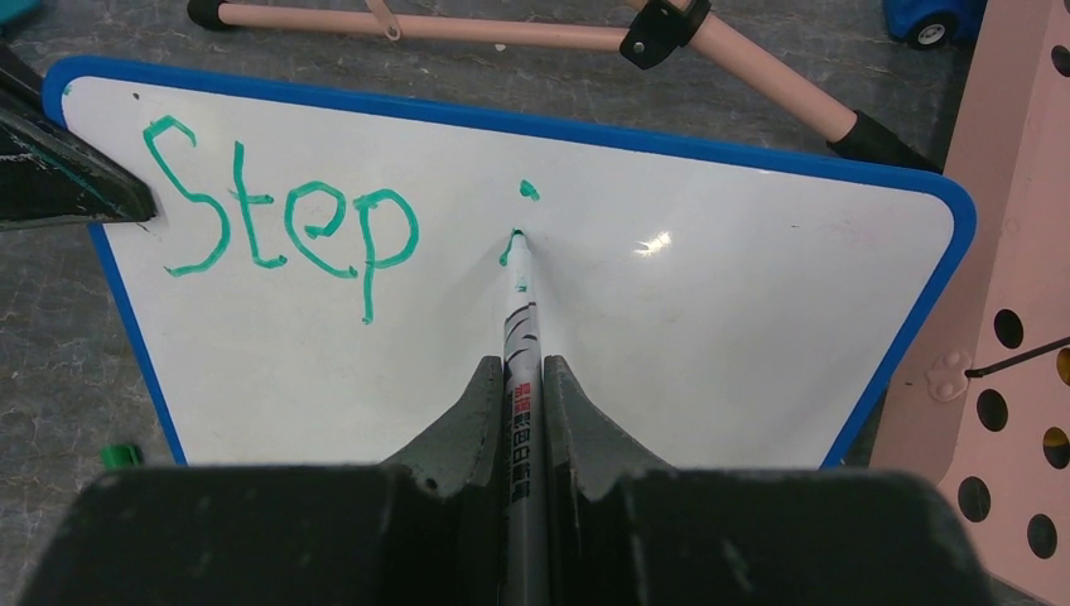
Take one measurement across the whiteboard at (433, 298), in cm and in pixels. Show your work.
True span ≈ 29.6 cm
Opposite edges: (99, 254), (898, 361)
Apparent span = √((898 - 99)² + (361 - 254)²) = 806 px
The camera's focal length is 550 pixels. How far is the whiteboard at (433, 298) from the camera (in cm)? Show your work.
Distance from the camera = focal length × true span / apparent span = 550 × 29.6 / 806 = 20.2 cm
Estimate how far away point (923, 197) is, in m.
0.16
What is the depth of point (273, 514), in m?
0.03
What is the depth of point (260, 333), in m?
0.22
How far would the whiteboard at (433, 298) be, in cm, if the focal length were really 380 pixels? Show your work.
Distance from the camera = focal length × true span / apparent span = 380 × 29.6 / 806 = 14.0 cm
